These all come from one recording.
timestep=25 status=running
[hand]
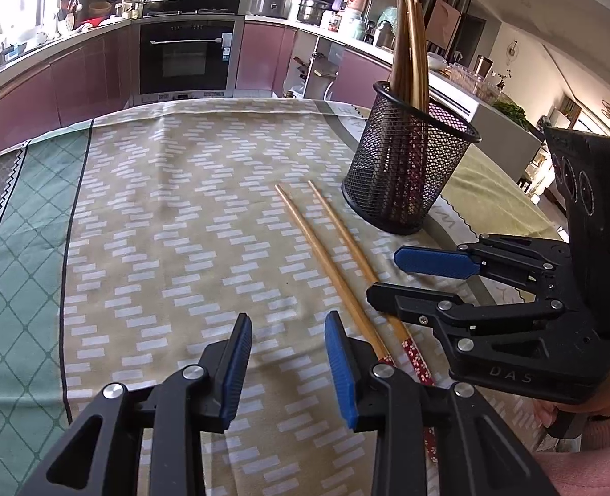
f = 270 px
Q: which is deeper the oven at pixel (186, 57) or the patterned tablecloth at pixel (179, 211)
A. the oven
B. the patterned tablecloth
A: A. the oven
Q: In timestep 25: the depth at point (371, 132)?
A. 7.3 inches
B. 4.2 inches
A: A. 7.3 inches
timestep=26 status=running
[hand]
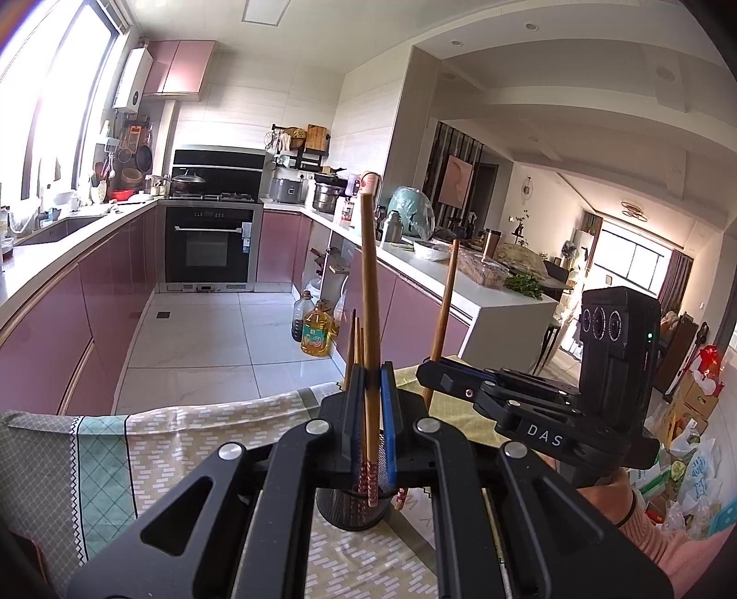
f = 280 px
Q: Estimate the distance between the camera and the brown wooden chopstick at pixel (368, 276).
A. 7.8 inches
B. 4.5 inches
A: B. 4.5 inches
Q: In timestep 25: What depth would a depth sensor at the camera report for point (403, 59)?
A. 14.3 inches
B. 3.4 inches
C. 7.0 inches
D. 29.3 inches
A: C. 7.0 inches
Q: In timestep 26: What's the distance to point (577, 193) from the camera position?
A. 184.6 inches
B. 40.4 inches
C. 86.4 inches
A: A. 184.6 inches
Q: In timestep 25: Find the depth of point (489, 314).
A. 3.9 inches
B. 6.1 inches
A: A. 3.9 inches
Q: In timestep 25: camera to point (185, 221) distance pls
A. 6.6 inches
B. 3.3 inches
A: A. 6.6 inches
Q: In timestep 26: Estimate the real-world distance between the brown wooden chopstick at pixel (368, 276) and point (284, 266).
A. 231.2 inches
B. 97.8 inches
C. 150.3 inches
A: B. 97.8 inches
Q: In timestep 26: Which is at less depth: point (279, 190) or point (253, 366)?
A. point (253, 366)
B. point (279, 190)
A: A. point (253, 366)
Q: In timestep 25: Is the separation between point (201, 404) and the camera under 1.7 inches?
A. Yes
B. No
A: B. No
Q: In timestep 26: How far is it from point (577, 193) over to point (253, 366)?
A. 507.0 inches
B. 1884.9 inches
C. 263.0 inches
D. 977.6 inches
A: C. 263.0 inches
